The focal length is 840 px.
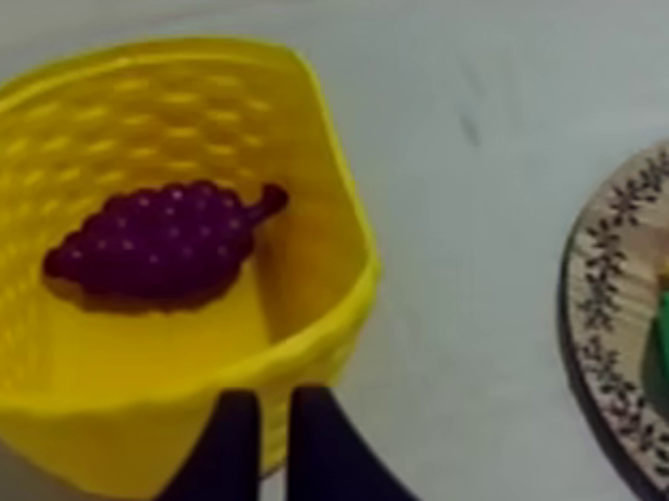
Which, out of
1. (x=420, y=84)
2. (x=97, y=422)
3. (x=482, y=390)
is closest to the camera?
(x=97, y=422)

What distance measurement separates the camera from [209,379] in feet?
0.961

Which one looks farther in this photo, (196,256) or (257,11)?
(257,11)

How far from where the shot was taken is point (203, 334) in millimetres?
448

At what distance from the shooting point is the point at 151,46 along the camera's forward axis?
1.468 feet

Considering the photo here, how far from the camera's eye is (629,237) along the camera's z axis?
47.3 centimetres

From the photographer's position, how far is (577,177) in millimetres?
519

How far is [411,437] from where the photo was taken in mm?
403

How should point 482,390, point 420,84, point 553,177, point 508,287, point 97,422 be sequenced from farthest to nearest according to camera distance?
point 420,84
point 553,177
point 508,287
point 482,390
point 97,422

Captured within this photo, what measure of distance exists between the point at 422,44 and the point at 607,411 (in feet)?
1.098

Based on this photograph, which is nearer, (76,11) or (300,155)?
(300,155)

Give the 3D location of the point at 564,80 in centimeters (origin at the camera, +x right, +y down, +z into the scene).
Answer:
(17.0, -12.3, 58.5)

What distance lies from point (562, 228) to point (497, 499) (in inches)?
7.15

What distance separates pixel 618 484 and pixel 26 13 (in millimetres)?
562

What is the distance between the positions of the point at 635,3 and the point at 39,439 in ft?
1.914

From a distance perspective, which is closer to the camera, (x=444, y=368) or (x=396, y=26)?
(x=444, y=368)

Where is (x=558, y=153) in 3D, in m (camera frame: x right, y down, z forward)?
(0.148, -0.063, 0.533)

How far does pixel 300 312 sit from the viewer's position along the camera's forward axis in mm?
435

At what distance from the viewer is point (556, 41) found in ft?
2.028

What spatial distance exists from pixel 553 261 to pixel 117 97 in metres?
0.269

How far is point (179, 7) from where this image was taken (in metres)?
0.662

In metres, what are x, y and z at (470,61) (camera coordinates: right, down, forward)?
(0.102, -0.140, 0.603)

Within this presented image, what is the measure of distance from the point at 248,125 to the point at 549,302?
0.651 ft
